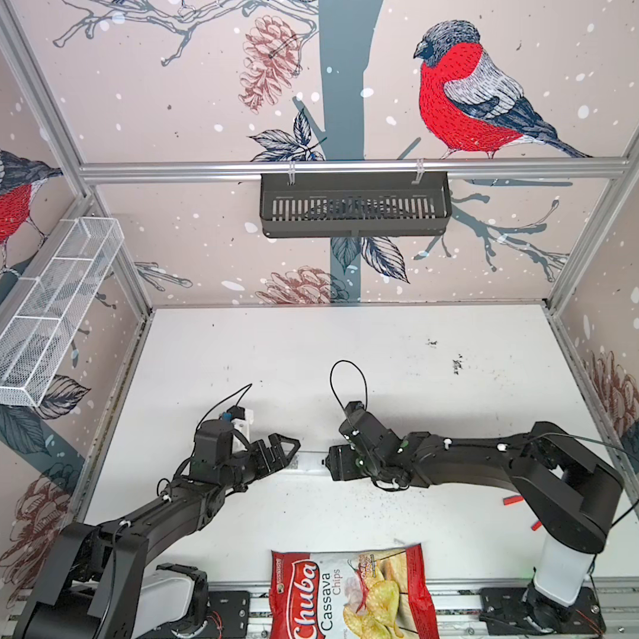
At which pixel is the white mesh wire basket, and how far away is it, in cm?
(18, 369), 72.0 cm
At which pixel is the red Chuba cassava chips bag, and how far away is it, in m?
(331, 606), 0.713 m
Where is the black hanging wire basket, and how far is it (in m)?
(292, 208), 0.970 m
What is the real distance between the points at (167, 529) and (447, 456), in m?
0.385
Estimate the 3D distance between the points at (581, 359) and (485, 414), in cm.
36.8
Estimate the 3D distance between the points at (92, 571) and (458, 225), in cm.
101.2
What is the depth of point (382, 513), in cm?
86.6
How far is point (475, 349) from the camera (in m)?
1.150
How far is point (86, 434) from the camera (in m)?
1.024
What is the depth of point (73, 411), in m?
0.967
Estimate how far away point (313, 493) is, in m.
0.896
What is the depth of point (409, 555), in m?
0.785
